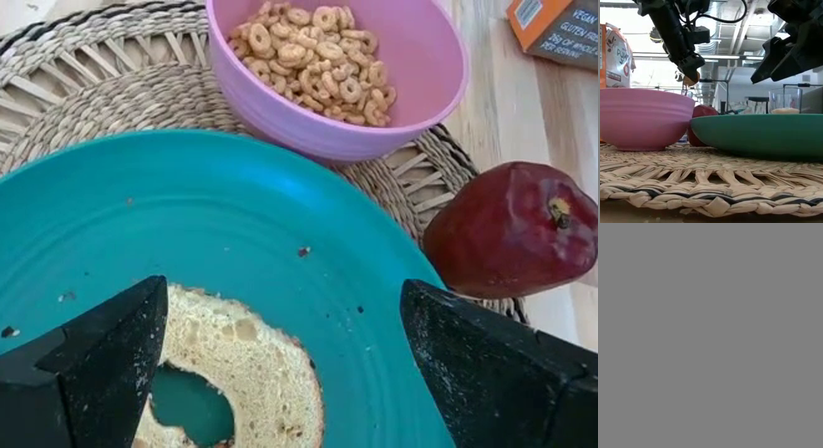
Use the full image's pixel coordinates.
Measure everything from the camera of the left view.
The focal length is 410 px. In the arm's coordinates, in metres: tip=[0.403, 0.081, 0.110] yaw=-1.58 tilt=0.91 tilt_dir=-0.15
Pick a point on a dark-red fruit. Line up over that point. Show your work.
Dark-red fruit: at (512, 230)
Spot straight below the gripper: (243, 355)
Error right in the image: about 0.116 m
Error up in the image: about 0.050 m
Image right, in the arm's axes = (cos(yaw), sin(yaw)) = (cos(-1.58), sin(-1.58)) = (-0.009, -1.000)
Image up, in the arm's axes = (-sin(yaw), cos(yaw)) = (1.000, -0.009)
Move = error right * image right + error up * image up = 0.116 * (-0.009, -1.000) + 0.050 * (1.000, -0.009) = (0.049, -0.116) m
New position = tip + move = (0.403, 0.081) + (0.049, -0.116) = (0.452, -0.035) m
Distance to move = sqrt(0.049^2 + (-0.116)^2) = 0.126 m
Already lined up (within 0.02 m)? 0.126 >= 0.02, so no
